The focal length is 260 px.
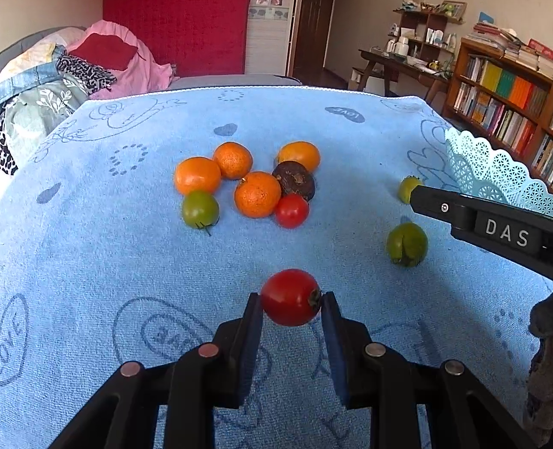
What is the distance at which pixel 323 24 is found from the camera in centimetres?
416.1

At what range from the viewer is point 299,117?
14.88 inches

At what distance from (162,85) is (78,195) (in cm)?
186.0

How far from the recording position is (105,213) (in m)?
0.202

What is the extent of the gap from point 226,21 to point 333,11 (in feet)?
10.225

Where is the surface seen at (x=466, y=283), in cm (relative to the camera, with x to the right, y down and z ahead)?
(16.6, 5.1, 18.3)

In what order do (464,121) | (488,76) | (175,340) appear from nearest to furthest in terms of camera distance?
(175,340) → (488,76) → (464,121)

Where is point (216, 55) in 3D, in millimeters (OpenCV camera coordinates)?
(-696, -1882, 2463)

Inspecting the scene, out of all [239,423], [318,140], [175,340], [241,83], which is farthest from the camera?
[241,83]

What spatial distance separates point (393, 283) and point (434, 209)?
0.230ft

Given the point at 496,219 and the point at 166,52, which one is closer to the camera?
the point at 496,219

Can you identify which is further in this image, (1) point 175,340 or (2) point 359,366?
(1) point 175,340

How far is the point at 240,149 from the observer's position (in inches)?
9.46

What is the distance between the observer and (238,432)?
0.106 m

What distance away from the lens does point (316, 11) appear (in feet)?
12.987

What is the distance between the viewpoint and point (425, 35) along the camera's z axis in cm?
157.5

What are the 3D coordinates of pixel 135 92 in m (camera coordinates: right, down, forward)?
(-0.787, -0.728, 1.175)

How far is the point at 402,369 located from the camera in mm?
60

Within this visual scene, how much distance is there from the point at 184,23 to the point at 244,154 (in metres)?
3.025

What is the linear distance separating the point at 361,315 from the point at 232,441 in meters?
0.114

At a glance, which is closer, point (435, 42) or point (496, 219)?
point (496, 219)

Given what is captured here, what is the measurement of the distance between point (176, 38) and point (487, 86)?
2940mm

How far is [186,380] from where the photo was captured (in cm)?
5.9
